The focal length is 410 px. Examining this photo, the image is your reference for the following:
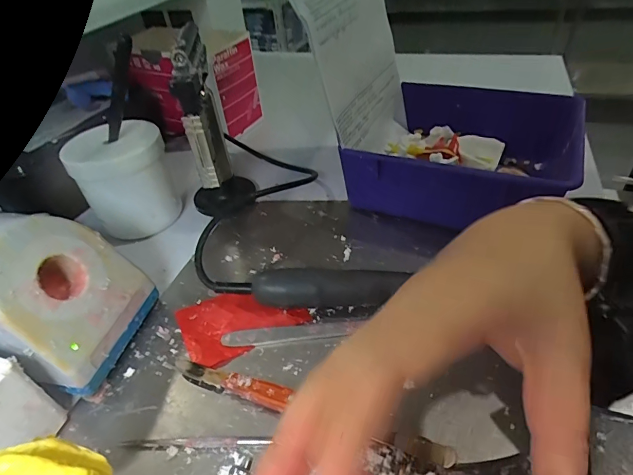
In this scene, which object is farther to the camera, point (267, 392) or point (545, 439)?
point (267, 392)

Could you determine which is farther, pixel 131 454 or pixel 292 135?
pixel 292 135

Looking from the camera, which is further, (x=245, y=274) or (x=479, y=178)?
(x=245, y=274)

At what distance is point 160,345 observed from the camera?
27.5cm

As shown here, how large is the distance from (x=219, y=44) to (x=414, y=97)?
0.830 feet

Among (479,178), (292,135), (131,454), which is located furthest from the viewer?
(292,135)

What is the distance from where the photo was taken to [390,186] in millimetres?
328

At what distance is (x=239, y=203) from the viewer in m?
0.387

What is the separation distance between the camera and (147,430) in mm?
230

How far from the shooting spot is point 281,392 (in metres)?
0.229

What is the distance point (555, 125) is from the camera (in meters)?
0.384

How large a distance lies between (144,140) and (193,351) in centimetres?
18.3

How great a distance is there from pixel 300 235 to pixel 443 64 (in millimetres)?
546

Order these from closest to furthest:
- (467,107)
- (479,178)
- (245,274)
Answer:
1. (479,178)
2. (245,274)
3. (467,107)

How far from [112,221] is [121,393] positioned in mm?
162

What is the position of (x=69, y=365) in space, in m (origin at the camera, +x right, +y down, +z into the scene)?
(-0.141, 0.073, 0.231)

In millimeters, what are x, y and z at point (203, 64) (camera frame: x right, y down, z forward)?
(-94, -143, 335)

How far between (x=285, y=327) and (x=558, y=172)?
0.965 ft

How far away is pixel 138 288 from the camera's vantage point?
280mm

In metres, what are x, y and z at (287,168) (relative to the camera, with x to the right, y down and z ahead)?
(-0.031, -0.074, 0.437)

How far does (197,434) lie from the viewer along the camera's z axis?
0.740 ft

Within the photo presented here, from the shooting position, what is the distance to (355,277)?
0.906 feet

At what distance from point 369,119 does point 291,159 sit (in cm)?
11.1
